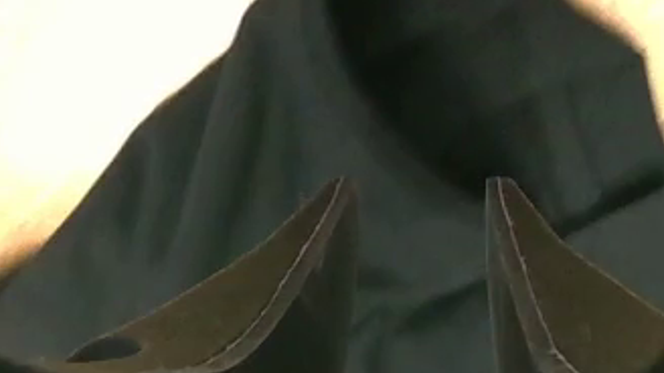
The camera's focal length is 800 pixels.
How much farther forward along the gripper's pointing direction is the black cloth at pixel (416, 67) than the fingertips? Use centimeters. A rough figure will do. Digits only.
5

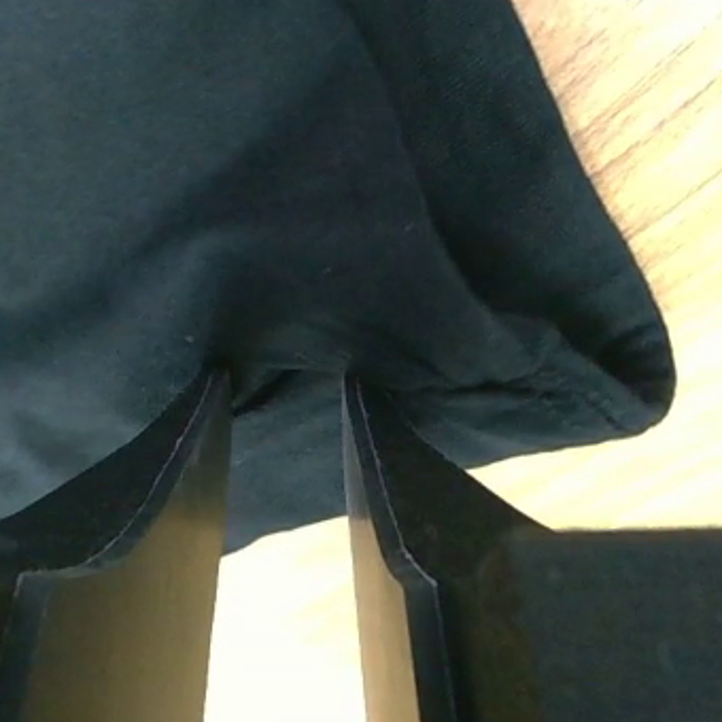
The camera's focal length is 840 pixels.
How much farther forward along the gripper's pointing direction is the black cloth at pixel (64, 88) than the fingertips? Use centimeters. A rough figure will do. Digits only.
2

